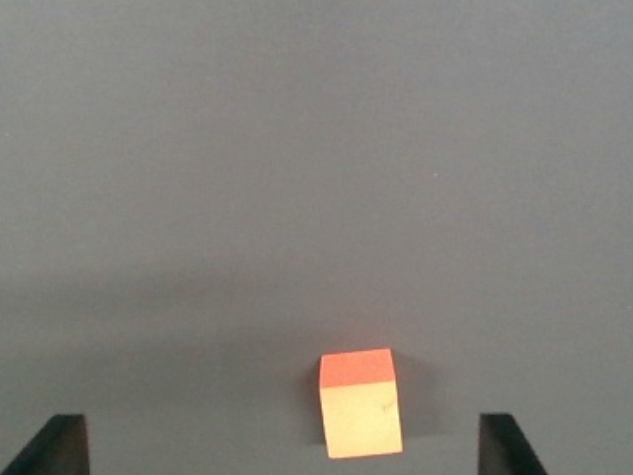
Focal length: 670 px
Is the breadth of the orange block @ (x=356, y=388) smaller than 130mm? Yes or no? Answer: yes
